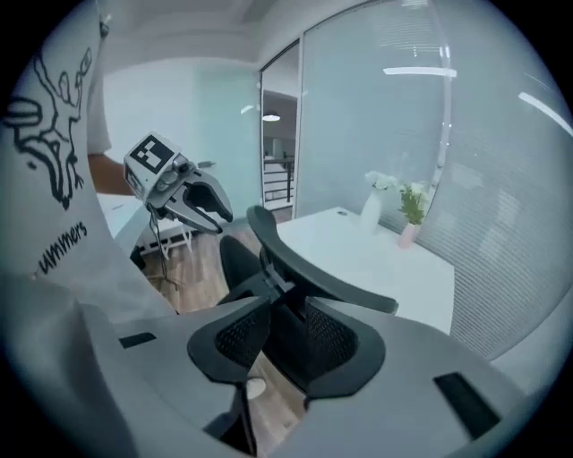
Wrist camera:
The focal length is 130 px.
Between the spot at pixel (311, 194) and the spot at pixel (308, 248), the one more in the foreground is the spot at pixel (308, 248).
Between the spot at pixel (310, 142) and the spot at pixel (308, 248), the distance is 36.2 inches.
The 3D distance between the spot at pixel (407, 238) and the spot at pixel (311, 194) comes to 33.0 inches.
